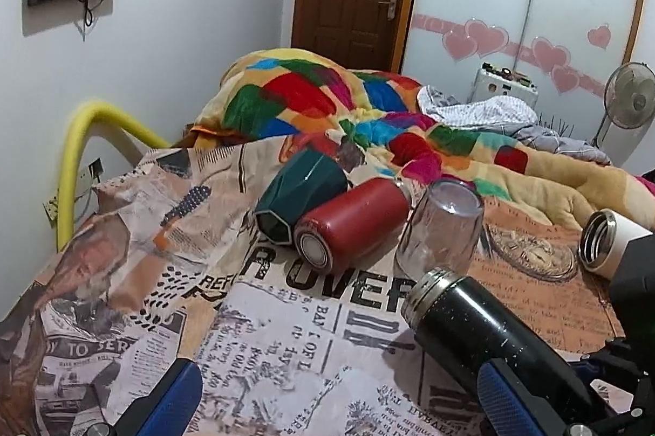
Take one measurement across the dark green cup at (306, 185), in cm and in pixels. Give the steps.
Real size ≈ 10.2 cm
Opposite edges: (259, 230), (333, 160)
Size in pixels = √((333 − 259)² + (230 − 160)²) = 102 px
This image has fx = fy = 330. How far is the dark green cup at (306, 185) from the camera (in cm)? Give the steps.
Distance from the camera = focal length × real size ÷ size in pixels = 330 × 10.2 ÷ 102 = 33.0 cm
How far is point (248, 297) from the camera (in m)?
0.28
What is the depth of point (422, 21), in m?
1.60
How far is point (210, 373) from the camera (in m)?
0.23
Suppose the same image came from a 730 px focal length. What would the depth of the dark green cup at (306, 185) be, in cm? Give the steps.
Distance from the camera = focal length × real size ÷ size in pixels = 730 × 10.2 ÷ 102 = 73.0 cm
